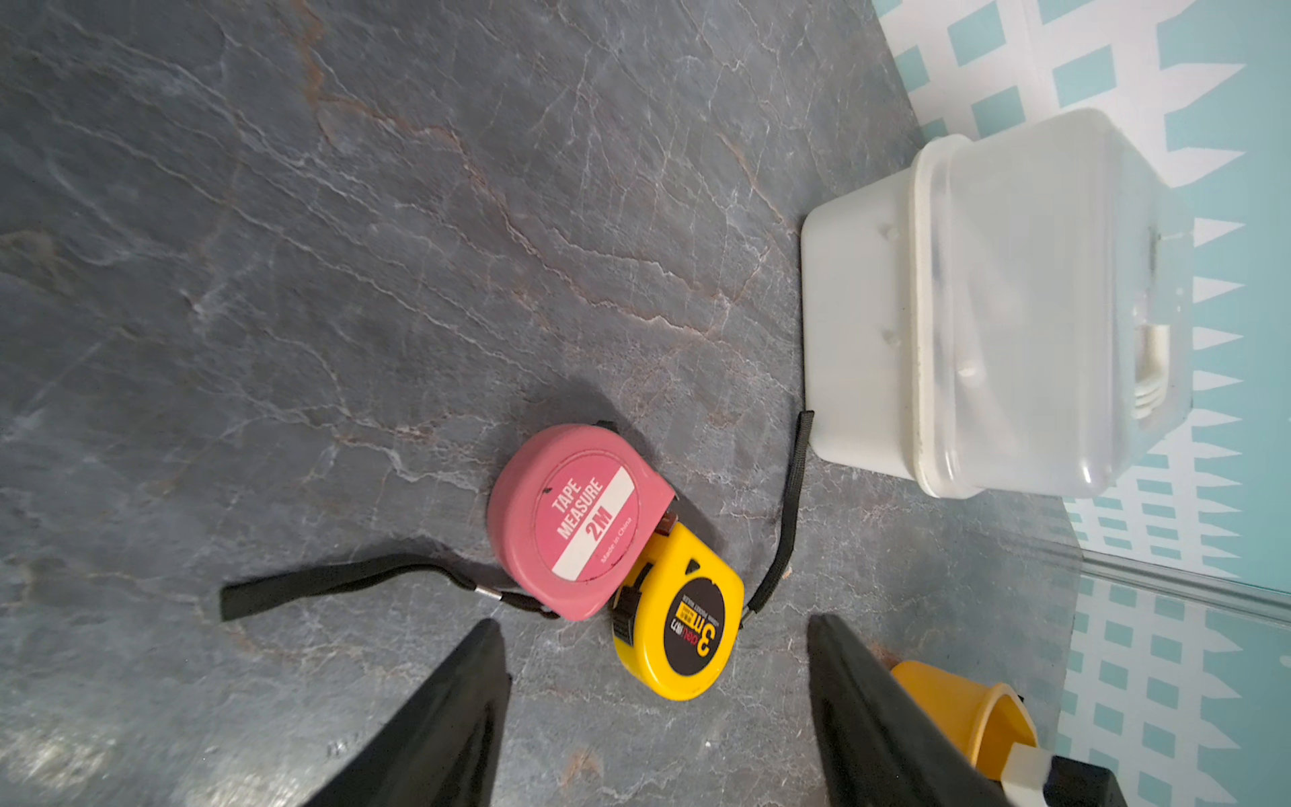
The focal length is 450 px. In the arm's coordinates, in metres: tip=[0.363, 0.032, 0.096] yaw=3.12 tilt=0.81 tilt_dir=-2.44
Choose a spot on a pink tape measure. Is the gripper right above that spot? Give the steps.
Pink tape measure: pixel (577, 522)
Where the gripper would land: (530, 564)
Offset right in the image ~ 0.018 m
Offset up in the image ~ 0.010 m
Image right, in the arm's axes = (cos(yaw), sin(yaw)) = (cos(3.12), sin(3.12)) = (-1.000, 0.022)
Image up, in the arm's axes = (-sin(yaw), cos(yaw)) = (-0.022, -1.000)
Move = offset right * image right + offset up * image up = 0.018 * (-1.000, 0.022) + 0.010 * (-0.022, -1.000) = (-0.018, -0.010) m
Target = tip + move = (0.363, 0.032) + (-0.018, -0.010) = (0.345, 0.022) m
Length of the move = sqrt((-0.018)**2 + (-0.010)**2) = 0.021 m
Lined up (within 0.02 m)? 0.021 >= 0.02, so no
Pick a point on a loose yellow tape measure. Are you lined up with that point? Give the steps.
Loose yellow tape measure: pixel (680, 621)
Where the gripper would land: (530, 564)
Offset right in the image ~ 0.060 m
Offset up in the image ~ -0.030 m
Image right, in the arm's axes = (cos(yaw), sin(yaw)) = (cos(3.12), sin(3.12)) = (-1.000, 0.022)
Image up, in the arm's axes = (-sin(yaw), cos(yaw)) = (-0.022, -1.000)
Move = offset right * image right + offset up * image up = 0.060 * (-1.000, 0.022) + (-0.030) * (-0.022, -1.000) = (-0.059, 0.031) m
Target = tip + move = (0.363, 0.032) + (-0.059, 0.031) = (0.304, 0.063) m
Length of the move = sqrt((-0.059)**2 + 0.031**2) = 0.067 m
Lined up (within 0.02 m)? 0.067 >= 0.02, so no
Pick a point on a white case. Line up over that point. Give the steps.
White case: pixel (980, 301)
Where the gripper would land: (530, 564)
Offset right in the image ~ 0.165 m
Offset up in the image ~ 0.090 m
Image right, in the arm's axes = (cos(yaw), sin(yaw)) = (cos(3.12), sin(3.12)) = (-1.000, 0.022)
Image up, in the arm's axes = (-sin(yaw), cos(yaw)) = (-0.022, -1.000)
Move = offset right * image right + offset up * image up = 0.165 * (-1.000, 0.022) + 0.090 * (-0.022, -1.000) = (-0.167, -0.086) m
Target = tip + move = (0.363, 0.032) + (-0.167, -0.086) = (0.196, -0.054) m
Length of the move = sqrt((-0.167)**2 + (-0.086)**2) = 0.188 m
Lined up to begin with (within 0.02 m)? 0.188 >= 0.02, so no
